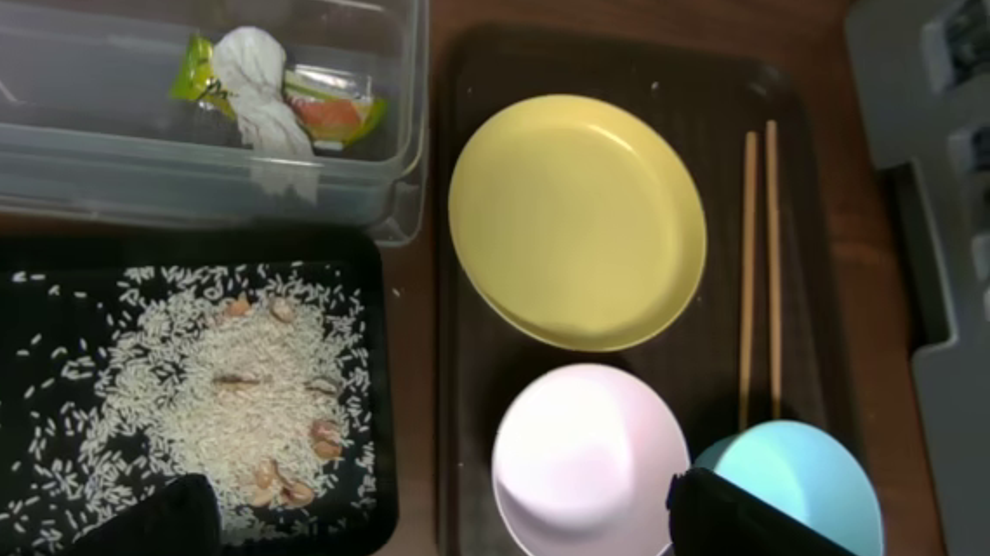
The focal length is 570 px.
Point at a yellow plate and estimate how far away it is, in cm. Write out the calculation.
Position in the image: (577, 207)
Edges: (481, 127), (673, 319)
Size in the image = √((673 - 481)² + (319 - 127)²) = 272 px
Physical size ≈ 18.2 cm
Depth = focal length × physical size / size in the image = 570 × 18.2 / 272 = 38.1 cm
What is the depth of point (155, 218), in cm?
33.7
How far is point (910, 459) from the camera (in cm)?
40.7
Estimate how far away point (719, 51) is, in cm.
46.4
